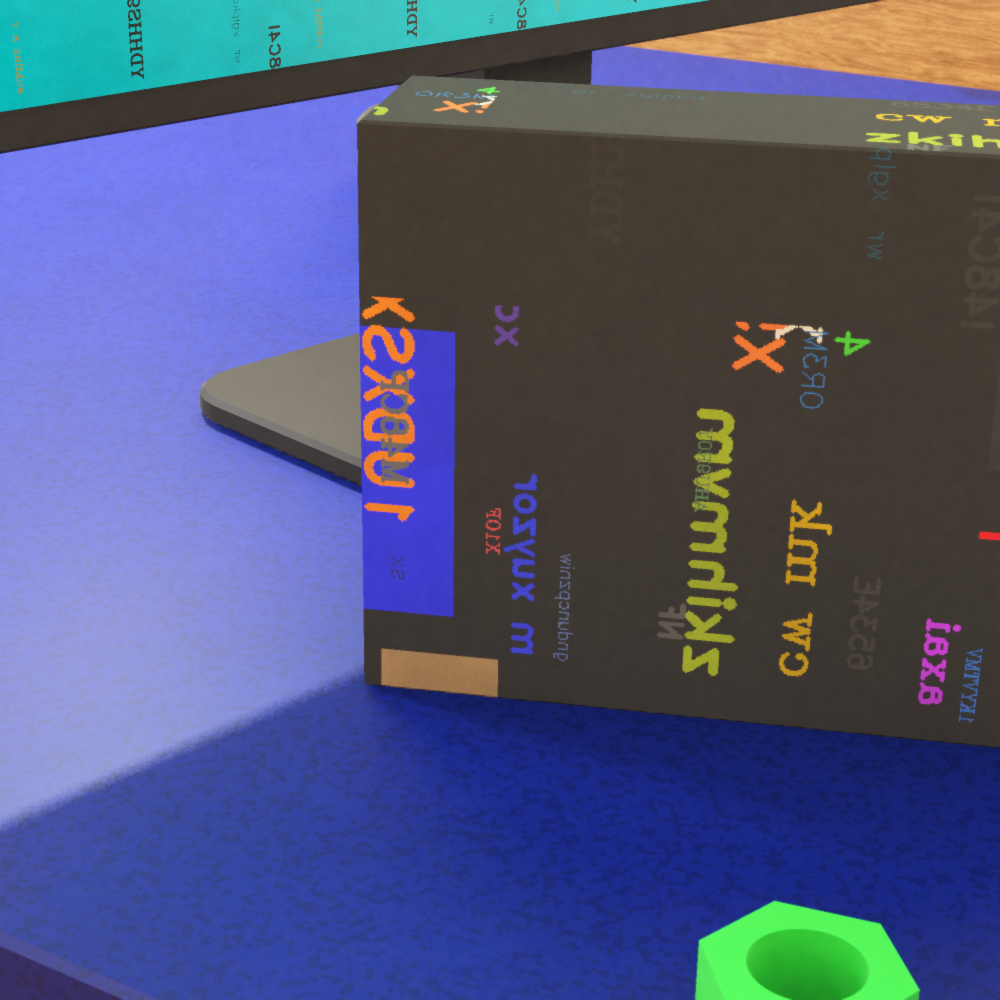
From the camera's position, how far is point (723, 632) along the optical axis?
0.515m

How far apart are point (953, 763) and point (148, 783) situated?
0.204 metres

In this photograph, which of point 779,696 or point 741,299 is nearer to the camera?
point 741,299

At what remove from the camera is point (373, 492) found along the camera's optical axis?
518mm

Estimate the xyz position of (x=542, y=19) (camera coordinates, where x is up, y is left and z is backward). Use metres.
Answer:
(0.167, -0.015, -0.688)

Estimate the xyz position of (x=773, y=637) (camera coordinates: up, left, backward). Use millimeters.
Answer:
(-36, -71, -513)

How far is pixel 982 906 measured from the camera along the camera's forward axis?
44.9 centimetres

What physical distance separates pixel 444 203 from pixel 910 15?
3967 mm

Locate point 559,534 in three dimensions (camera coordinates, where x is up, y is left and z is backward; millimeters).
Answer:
(-9, -15, -513)

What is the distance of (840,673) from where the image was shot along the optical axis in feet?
1.685

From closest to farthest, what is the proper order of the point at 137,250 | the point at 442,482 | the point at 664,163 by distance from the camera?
1. the point at 664,163
2. the point at 442,482
3. the point at 137,250

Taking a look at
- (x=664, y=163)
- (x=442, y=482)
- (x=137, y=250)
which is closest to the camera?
(x=664, y=163)

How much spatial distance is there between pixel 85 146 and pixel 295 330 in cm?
36.0

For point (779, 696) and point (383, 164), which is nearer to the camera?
point (383, 164)

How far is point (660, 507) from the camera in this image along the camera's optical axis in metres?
0.505

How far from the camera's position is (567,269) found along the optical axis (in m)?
0.485

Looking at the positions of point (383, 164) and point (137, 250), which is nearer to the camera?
point (383, 164)

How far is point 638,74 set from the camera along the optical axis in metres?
1.342

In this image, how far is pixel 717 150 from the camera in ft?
1.532

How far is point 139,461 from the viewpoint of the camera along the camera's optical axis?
2.257ft

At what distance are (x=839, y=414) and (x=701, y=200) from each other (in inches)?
2.49

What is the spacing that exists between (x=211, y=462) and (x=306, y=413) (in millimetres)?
40

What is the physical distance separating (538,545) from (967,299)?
125mm
